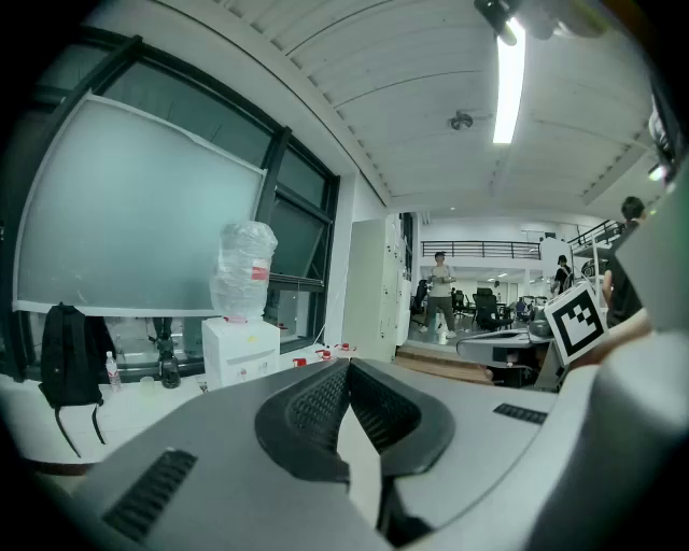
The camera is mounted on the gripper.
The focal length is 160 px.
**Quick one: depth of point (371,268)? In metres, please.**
About 1.662 m.

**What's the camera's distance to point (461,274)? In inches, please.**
About 238.9 in.

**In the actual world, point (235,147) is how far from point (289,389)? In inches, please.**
About 69.0 in.

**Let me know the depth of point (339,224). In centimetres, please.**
About 195.7 cm.

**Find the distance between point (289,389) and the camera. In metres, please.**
About 0.067 m.

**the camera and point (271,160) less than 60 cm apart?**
No.

